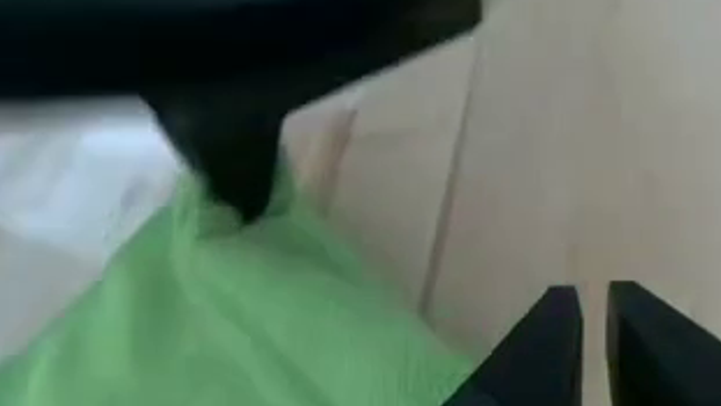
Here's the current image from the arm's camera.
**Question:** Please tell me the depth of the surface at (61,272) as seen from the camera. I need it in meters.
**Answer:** 0.324 m

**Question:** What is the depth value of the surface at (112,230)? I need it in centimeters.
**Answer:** 32.1 cm

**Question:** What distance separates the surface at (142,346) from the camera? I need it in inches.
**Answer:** 9.8 in

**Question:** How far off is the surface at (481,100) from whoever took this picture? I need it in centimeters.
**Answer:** 24.6 cm

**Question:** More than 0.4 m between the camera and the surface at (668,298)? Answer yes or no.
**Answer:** No

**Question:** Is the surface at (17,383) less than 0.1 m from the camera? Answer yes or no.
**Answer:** No

